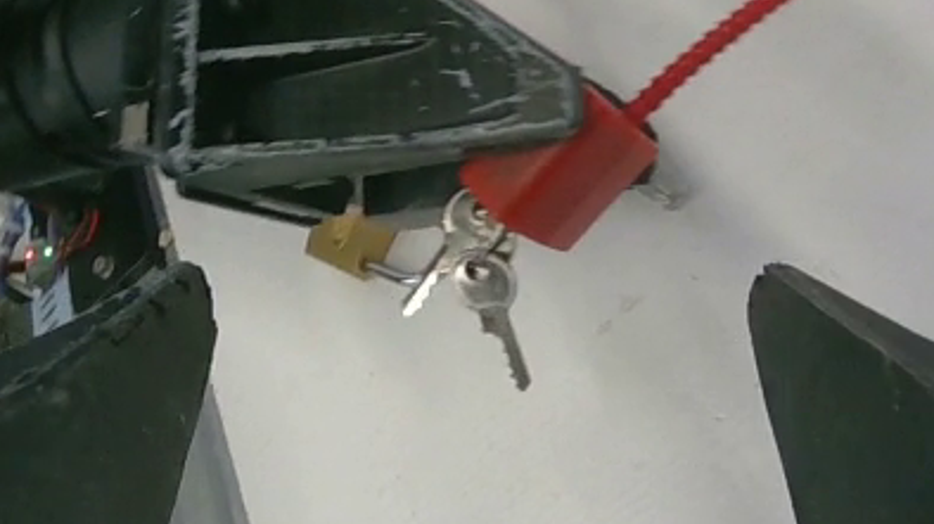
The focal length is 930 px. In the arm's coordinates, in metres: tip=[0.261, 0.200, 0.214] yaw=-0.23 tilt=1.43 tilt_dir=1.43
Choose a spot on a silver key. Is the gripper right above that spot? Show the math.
Silver key: at (484, 283)
Where the gripper would land: (817, 490)
Offset right in the picture ≈ -0.019 m
Offset up in the picture ≈ 0.015 m
Picture right, in the arm's axes = (cos(yaw), sin(yaw)) = (cos(-0.23), sin(-0.23)) = (0.974, -0.228)
Picture up, in the arm's axes = (-sin(yaw), cos(yaw)) = (0.228, 0.974)
Move = offset right · picture right + offset up · picture up = -0.019 · (0.974, -0.228) + 0.015 · (0.228, 0.974) = (-0.015, 0.019) m
Goal = tip + move = (0.261, 0.200) + (-0.015, 0.019) = (0.246, 0.219) m
Length of the move = √((-0.015)² + 0.019²) = 0.024 m
Lined up (within 0.02 m)? 0.024 ≥ 0.02, so no
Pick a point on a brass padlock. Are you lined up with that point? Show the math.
Brass padlock: at (349, 243)
Where the gripper would land: (817, 490)
Offset right in the picture ≈ -0.191 m
Offset up in the picture ≈ 0.128 m
Picture right, in the arm's axes = (cos(yaw), sin(yaw)) = (cos(-0.23), sin(-0.23)) = (0.974, -0.228)
Picture up, in the arm's axes = (-sin(yaw), cos(yaw)) = (0.228, 0.974)
Move = offset right · picture right + offset up · picture up = -0.191 · (0.974, -0.228) + 0.128 · (0.228, 0.974) = (-0.157, 0.168) m
Goal = tip + move = (0.261, 0.200) + (-0.157, 0.168) = (0.104, 0.368) m
Length of the move = √((-0.157)² + 0.168²) = 0.230 m
Lined up (within 0.02 m)? 0.230 ≥ 0.02, so no
